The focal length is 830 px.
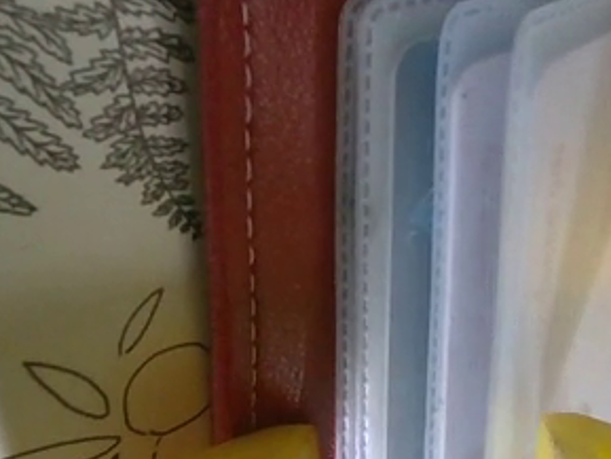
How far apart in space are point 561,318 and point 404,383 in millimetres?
26

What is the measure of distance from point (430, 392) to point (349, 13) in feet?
0.148

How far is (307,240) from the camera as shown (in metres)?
0.084

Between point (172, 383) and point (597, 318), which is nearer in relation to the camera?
point (172, 383)

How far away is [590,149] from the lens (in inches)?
3.85

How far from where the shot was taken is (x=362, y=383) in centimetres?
9.1

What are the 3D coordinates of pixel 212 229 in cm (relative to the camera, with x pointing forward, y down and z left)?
(8.0, 0.0, 0.9)

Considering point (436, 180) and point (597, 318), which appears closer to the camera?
point (436, 180)

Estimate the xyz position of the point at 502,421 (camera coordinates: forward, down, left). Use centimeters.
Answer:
(10.5, 2.4, -2.5)

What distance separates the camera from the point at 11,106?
0.219ft

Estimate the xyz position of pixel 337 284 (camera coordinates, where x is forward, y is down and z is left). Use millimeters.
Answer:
(88, 6, -4)

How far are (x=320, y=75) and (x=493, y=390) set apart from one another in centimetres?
4.7

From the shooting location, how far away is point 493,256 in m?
0.092

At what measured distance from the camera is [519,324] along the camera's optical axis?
0.328 ft

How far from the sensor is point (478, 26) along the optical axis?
7.9 centimetres

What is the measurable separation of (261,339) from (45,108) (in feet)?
0.104

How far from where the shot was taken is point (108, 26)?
0.226 feet

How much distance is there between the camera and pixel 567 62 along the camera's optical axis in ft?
0.291

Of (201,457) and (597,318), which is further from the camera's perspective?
(597,318)

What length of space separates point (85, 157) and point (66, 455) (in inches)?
1.15
